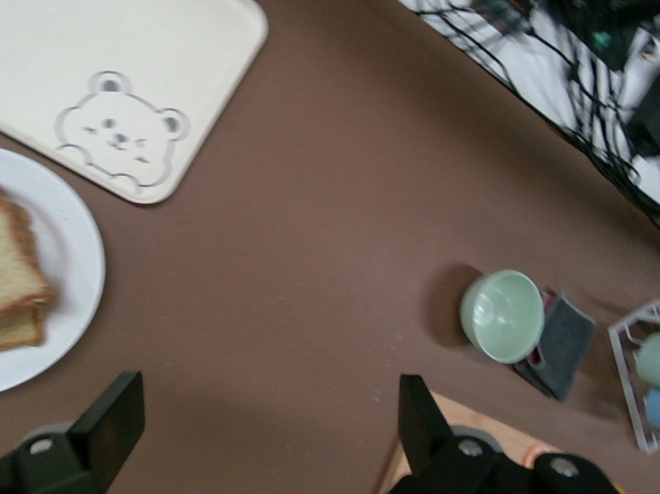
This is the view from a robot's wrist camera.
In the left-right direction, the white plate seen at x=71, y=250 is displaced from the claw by 21.4 cm to the left.
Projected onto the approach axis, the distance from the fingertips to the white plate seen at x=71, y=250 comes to 26.1 cm.
